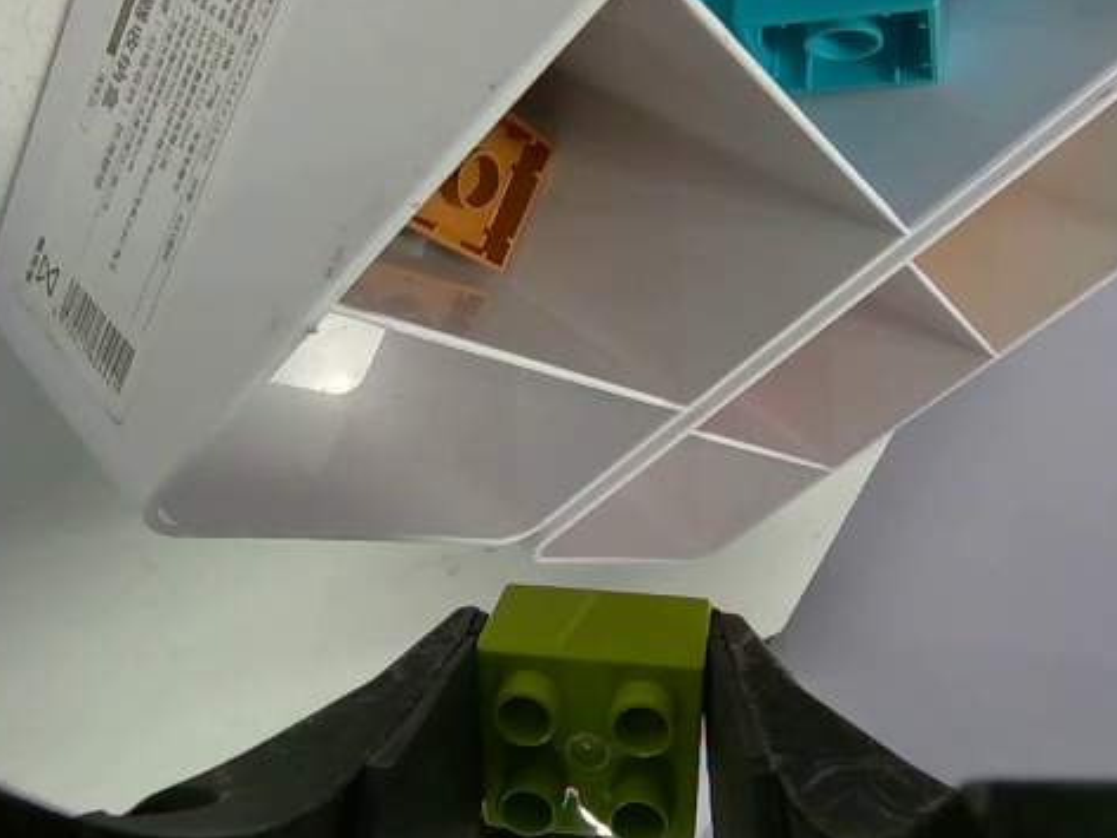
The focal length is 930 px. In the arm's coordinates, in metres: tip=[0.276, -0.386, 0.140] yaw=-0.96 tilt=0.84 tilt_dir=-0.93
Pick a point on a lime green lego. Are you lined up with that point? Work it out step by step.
Lime green lego: pixel (589, 671)
Spot straight below the gripper: (197, 323)
Gap right in the picture ≈ -0.014 m, after correcting for the viewing angle (in raw pixels, the point is right of the landing spot)
Gap up in the picture ≈ 0.017 m, after correcting for the viewing angle (in raw pixels, the point is below the landing spot)
Picture right, in the arm's axes = (cos(yaw), sin(yaw)) = (cos(-0.96), sin(-0.96)) = (0.574, -0.819)
Picture up, in the arm's axes = (-sin(yaw), cos(yaw)) = (0.819, 0.574)
Move = gap right × picture right + gap up × picture up = -0.014 × (0.574, -0.819) + 0.017 × (0.819, 0.574) = (0.006, 0.021) m
Target = tip + move = (0.276, -0.386) + (0.006, 0.021) = (0.282, -0.365) m
Length of the move = √(0.006² + 0.021²) = 0.022 m
Lined up (within 0.02 m)? 0.022 ≥ 0.02, so no
